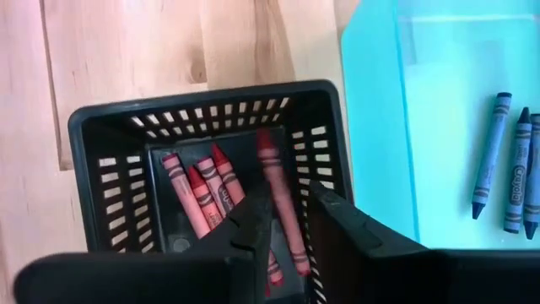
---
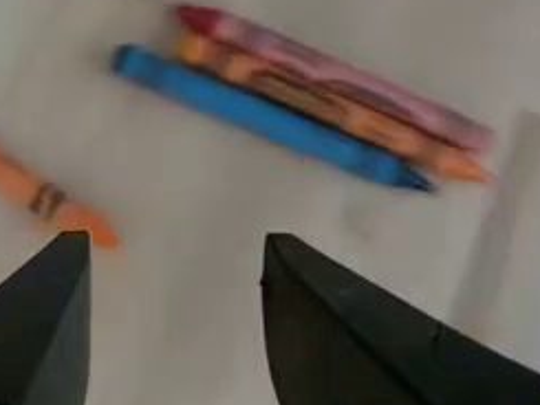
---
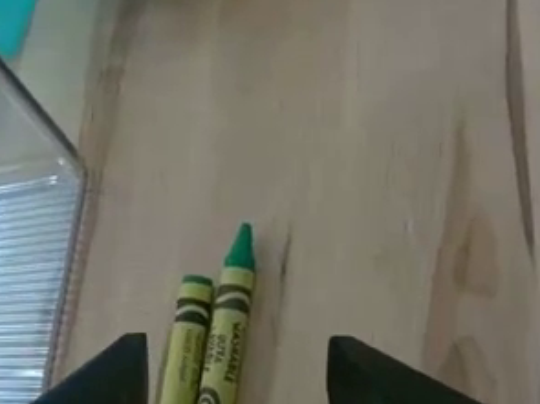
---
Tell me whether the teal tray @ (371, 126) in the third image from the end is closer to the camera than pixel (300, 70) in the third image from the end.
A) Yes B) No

A

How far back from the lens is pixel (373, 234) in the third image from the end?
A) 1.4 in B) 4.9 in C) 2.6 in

C

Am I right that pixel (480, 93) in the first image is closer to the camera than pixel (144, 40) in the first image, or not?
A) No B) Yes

A

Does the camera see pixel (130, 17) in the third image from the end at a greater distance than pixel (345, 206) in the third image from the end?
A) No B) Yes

B

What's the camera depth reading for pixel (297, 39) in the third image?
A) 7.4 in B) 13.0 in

A

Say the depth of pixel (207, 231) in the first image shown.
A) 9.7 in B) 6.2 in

B

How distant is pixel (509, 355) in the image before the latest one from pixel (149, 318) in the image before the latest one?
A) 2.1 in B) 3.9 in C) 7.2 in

B

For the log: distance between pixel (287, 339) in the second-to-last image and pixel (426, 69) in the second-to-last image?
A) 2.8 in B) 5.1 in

B

